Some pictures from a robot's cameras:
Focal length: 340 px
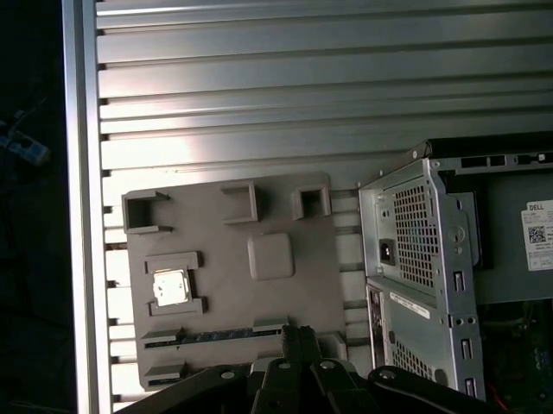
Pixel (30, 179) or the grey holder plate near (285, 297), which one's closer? The grey holder plate near (285, 297).
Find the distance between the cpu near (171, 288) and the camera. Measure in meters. 0.343 meters.
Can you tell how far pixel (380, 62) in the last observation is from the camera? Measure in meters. 0.379 meters.
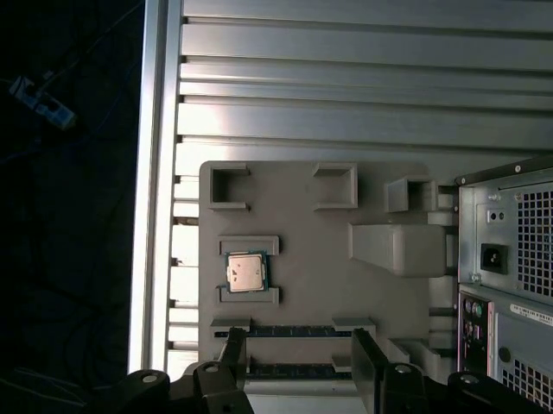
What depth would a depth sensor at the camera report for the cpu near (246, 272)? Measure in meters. 0.308 meters.
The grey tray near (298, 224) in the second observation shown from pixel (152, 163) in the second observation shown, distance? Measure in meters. 0.152 meters.
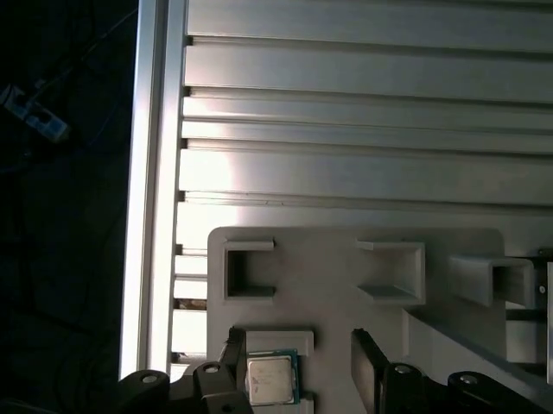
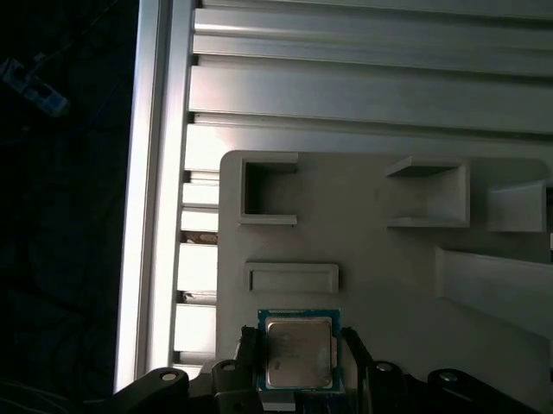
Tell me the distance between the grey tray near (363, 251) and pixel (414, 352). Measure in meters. 0.075 meters.
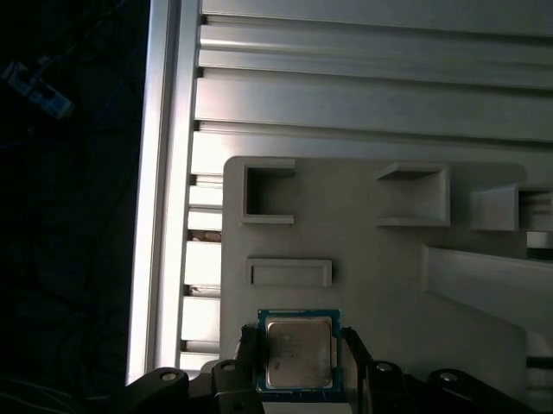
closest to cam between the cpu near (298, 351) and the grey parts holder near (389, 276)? The cpu.
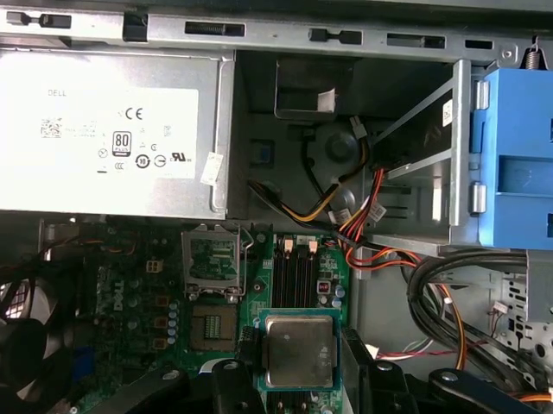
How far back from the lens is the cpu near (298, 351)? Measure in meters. 0.153 meters.
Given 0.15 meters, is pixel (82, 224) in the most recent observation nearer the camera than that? No.
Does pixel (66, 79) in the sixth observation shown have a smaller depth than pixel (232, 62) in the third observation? Yes.
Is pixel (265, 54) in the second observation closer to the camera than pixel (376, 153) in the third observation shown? No.
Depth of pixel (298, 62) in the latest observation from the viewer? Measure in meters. 0.162 meters.
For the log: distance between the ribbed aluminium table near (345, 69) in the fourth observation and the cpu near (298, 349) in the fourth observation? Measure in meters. 0.181 meters.
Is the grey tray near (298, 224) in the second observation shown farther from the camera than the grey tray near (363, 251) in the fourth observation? Yes.
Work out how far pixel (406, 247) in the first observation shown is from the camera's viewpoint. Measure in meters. 0.281 meters.
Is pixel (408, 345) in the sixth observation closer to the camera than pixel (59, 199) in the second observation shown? Yes.
